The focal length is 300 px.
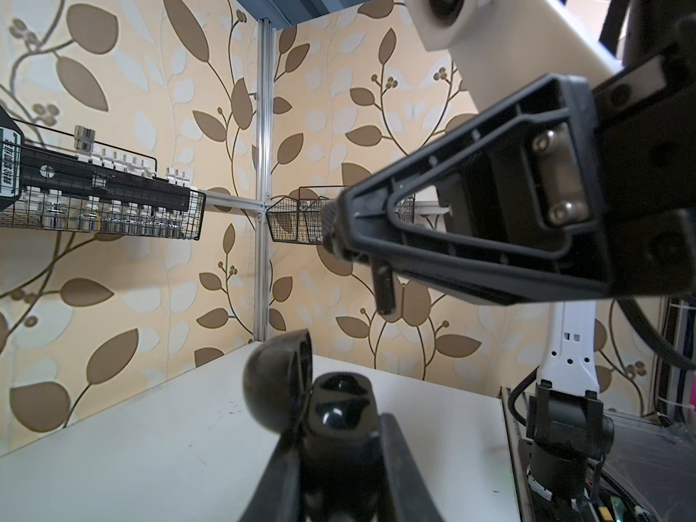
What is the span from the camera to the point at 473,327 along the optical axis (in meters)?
0.75

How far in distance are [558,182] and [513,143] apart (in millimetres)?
18

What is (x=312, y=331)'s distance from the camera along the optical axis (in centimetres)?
93.6

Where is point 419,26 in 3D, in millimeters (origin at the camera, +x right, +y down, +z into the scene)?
(32, -98, 134)

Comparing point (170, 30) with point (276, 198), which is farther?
point (276, 198)

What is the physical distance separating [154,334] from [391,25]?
37.11 inches

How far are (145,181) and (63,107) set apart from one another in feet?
0.69

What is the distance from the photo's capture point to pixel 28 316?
47.4cm

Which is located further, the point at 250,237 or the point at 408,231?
the point at 250,237

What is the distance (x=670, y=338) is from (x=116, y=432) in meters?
1.05

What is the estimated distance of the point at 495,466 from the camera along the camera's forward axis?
0.47 metres

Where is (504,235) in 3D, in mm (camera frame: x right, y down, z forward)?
(56, -9, 108)

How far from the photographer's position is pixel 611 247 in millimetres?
88

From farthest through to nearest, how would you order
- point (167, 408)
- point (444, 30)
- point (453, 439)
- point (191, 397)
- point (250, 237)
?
point (250, 237)
point (191, 397)
point (167, 408)
point (453, 439)
point (444, 30)

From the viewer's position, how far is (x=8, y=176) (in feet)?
1.11

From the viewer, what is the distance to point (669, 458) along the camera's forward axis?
1.655ft

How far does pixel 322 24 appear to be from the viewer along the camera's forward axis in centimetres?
88.1

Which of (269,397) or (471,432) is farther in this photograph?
(471,432)

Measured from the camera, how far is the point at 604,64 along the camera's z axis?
10.4 cm

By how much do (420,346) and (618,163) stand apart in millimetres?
760

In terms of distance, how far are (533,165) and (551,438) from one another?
41.3 cm

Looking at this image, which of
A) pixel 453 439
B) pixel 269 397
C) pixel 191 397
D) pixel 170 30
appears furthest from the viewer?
pixel 170 30

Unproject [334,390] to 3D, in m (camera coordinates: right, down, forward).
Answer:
(-0.004, 0.038, 0.091)
